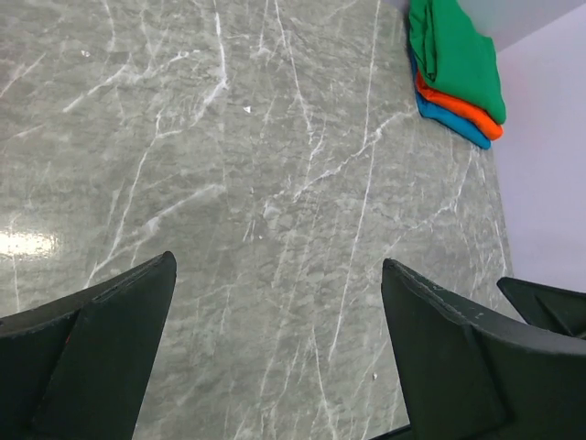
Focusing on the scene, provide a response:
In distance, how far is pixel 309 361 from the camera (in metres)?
0.423

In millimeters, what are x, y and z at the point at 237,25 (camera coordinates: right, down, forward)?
(-69, -253, 457)

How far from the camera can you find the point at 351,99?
0.551 m

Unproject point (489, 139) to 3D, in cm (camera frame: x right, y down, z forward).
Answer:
(40.7, -17.0, 73.2)

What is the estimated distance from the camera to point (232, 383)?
36.8cm

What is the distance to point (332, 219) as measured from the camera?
485 mm

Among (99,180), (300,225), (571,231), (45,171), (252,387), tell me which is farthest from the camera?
(571,231)

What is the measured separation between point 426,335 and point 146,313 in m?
0.090

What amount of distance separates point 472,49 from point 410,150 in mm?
247

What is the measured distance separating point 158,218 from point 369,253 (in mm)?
292

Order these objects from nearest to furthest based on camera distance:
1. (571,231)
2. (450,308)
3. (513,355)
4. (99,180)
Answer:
(513,355) → (450,308) → (99,180) → (571,231)

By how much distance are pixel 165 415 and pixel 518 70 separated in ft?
2.994

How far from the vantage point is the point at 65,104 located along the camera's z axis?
1.081 ft

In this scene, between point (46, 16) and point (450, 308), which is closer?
point (450, 308)

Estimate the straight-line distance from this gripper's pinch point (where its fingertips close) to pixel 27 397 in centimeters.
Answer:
9.4

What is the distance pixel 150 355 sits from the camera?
0.126m

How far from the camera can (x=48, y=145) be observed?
0.316 m

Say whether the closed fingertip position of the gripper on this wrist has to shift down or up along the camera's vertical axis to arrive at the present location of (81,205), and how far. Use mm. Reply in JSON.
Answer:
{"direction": "up", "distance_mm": 33}

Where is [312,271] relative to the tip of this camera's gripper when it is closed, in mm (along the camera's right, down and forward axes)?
(32, 44, 301)

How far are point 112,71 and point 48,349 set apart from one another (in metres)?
0.362

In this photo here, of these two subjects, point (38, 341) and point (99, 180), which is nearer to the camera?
point (38, 341)

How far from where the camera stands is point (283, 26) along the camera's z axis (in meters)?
0.501

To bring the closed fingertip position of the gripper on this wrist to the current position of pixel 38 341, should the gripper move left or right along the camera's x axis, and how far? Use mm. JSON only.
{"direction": "left", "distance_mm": 44}

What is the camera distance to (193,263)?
36.9 centimetres

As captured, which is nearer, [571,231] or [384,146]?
[384,146]

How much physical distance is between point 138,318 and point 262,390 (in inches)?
12.16

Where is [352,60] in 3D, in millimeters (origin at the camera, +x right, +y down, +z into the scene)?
(98, -260, 572)
